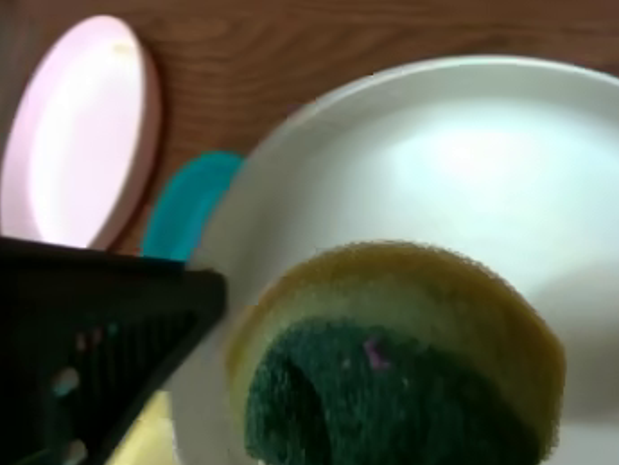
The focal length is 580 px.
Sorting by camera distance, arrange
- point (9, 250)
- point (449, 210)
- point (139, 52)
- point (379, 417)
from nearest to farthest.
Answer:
point (379, 417), point (9, 250), point (449, 210), point (139, 52)

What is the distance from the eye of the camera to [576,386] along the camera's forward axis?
16.2cm

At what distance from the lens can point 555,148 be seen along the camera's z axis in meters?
0.16

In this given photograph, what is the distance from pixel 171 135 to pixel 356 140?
0.22m

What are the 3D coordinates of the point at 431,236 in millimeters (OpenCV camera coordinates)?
(38, 1, 175)

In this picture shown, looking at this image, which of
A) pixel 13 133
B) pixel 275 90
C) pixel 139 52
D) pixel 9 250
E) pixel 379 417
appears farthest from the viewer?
pixel 13 133

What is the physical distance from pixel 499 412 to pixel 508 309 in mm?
14

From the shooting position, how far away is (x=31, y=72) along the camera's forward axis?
53.5 cm

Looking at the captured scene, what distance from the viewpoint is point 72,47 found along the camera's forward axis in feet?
1.46

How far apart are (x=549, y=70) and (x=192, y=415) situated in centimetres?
14.7

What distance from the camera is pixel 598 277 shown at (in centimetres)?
15.8

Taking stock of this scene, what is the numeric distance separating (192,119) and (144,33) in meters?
0.10

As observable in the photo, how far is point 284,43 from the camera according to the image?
317 millimetres

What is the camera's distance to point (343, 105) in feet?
0.54

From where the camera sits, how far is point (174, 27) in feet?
1.29

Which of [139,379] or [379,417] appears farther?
[139,379]

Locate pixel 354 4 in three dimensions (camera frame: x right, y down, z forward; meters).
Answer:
(0.023, -0.114, 0.287)

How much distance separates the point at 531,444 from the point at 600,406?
10.7cm

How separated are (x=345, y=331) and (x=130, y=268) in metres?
0.10

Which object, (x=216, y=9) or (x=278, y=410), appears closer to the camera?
(x=278, y=410)

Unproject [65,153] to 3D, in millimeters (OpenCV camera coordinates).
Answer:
(-179, -59, 449)

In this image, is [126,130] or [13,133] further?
[13,133]

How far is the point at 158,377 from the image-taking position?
16.6 cm
